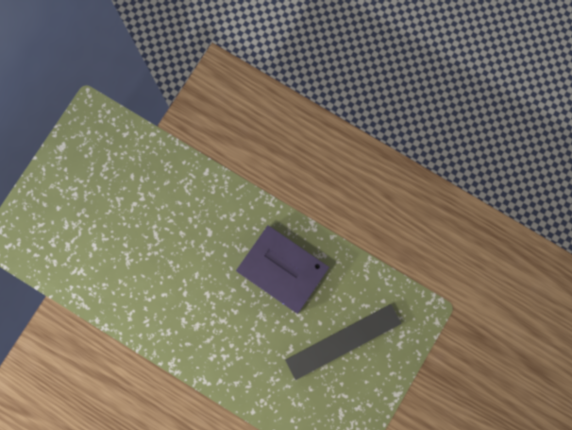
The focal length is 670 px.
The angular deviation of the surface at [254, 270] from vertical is 90°.
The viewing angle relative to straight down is 9°.
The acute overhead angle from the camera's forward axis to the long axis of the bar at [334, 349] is 61°.
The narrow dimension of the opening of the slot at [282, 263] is 13 millimeters.
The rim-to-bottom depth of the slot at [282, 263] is 5 millimeters.
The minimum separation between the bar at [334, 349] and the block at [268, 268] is 50 millimeters.
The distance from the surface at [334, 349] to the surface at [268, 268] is 150 millimeters.
